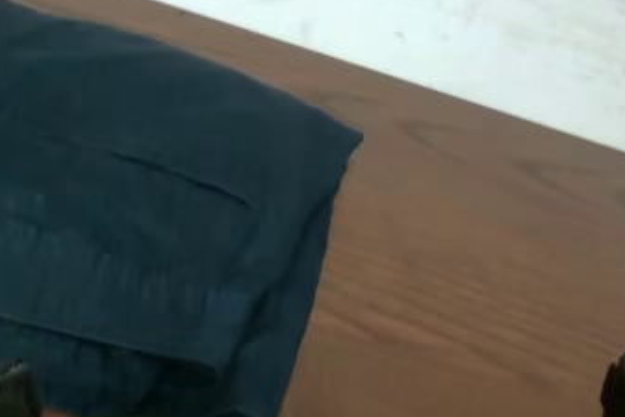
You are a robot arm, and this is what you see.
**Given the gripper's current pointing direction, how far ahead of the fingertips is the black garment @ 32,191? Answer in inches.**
About 6.6 inches, forward only.

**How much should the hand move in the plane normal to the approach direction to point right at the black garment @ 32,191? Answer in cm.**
It's 13.0 centimeters left and 5.4 centimeters down in the gripper's frame.

